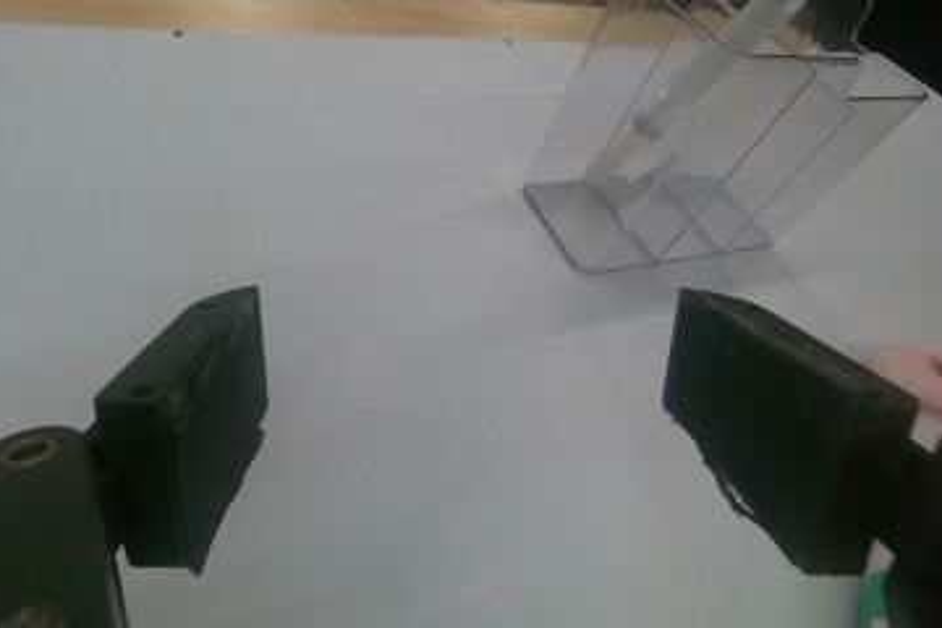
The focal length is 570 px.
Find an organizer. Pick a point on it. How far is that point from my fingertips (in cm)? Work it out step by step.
Where the fingertips would meet: at (458, 324), depth: about 11.2 cm
Organizer: at (718, 124), depth: about 18.6 cm
Ahead = object depth - fingertip depth = 18.6 - 11.2 = 7.4 cm
Right of the fingertips: about 9.2 cm
Down from the fingertips: about -6.5 cm
Total distance = sqrt(ahead^2 + right^2 + down^2) = sqrt(7.4^2 + 9.2^2 + (-6.5)^2) = 13.5 cm
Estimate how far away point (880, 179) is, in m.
0.367
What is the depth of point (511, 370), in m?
0.203
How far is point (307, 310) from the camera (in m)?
0.200
